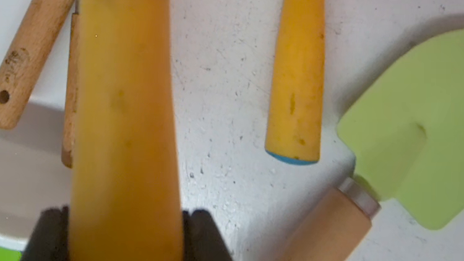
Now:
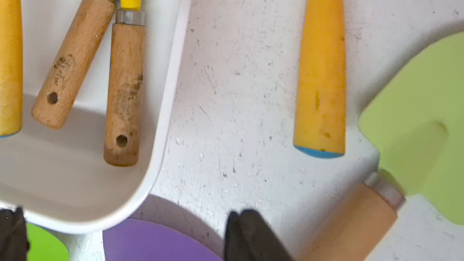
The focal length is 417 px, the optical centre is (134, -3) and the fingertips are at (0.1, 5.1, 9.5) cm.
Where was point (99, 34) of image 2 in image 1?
[57, 25]
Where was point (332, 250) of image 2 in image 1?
out of view
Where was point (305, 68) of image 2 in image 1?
[280, 65]
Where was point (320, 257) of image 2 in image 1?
out of view
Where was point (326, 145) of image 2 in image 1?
[300, 152]
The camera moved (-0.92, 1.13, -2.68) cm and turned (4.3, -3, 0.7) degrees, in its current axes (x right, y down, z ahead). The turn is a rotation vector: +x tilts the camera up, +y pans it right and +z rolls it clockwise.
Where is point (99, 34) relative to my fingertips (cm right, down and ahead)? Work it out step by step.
Match in image 1: (57, 25)
Lens distortion: small
Corrected for the turn = (57, 25) rotated by (-4.3, 3, -0.7) degrees = (79, 57)
Shift in y = 57 - 34 = 23 px
Pixels from centre = 57 - (-3) = 60 px
Depth = (focal length * move down - pixels from centre * move ahead) / shift = (417 * 1.13 - 60 * (-2.68)) / 23 = (471.21 - (-160.8)) / 23 = 632.01 / 23 = 27.5 cm
Right of the camera ≈ -2.3 cm
Down from the camera ≈ 2.2 cm
From the fingertips = (right, down, depth) - fingertips = (-2.3, 2.2, 27.5) - (0.1, 5.1, 9.5) = (-2.4, -2.9, 18.0) cm
If I closed now, would that point be between the fingertips? no
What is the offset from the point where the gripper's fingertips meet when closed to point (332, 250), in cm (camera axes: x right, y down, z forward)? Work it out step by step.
Match in image 1: out of view, so can't triangulate
Depth ≈ 22.3 cm
Right of the camera ≈ 10.7 cm
Down from the camera ≈ 12.6 cm
From the fingertips = (right, down, depth) - fingertips = (10.7, 12.6, 22.3) - (0.1, 5.1, 9.5) = (10.6, 7.5, 12.8) cm
If I closed now, would that point be between the fingertips? no
